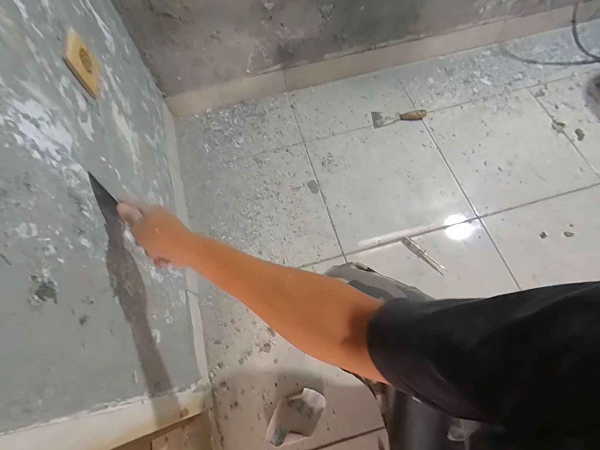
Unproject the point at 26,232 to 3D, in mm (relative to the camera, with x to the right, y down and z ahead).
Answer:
(-273, 8, 308)

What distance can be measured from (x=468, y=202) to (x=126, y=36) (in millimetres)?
1006

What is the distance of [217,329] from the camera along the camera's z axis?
777 millimetres

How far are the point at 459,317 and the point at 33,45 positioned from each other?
578 mm

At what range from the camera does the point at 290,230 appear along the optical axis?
88.9 cm

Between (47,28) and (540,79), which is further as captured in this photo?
(540,79)

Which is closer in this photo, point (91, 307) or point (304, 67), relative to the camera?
point (91, 307)

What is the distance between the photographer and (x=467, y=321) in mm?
225

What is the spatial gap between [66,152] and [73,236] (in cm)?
11.9

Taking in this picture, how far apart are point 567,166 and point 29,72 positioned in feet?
4.083

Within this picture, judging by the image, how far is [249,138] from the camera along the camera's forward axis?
1014mm

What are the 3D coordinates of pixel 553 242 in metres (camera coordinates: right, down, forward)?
(0.679, 0.048, 0.827)

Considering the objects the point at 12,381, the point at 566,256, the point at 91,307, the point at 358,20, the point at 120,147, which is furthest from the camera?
the point at 358,20

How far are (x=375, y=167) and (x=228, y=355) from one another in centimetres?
68.4

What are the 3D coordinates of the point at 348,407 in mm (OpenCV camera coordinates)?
(109, 411, 695)

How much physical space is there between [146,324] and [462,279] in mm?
735

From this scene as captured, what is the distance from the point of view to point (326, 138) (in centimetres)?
101.7

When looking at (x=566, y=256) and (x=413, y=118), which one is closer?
(x=566, y=256)

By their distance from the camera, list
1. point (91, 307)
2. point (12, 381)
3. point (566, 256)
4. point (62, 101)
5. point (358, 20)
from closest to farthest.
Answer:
point (12, 381) < point (91, 307) < point (62, 101) < point (566, 256) < point (358, 20)

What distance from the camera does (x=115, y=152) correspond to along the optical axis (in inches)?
22.07

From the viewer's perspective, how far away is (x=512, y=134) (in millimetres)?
966

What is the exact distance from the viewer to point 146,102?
80.3cm

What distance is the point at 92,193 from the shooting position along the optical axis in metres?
0.449
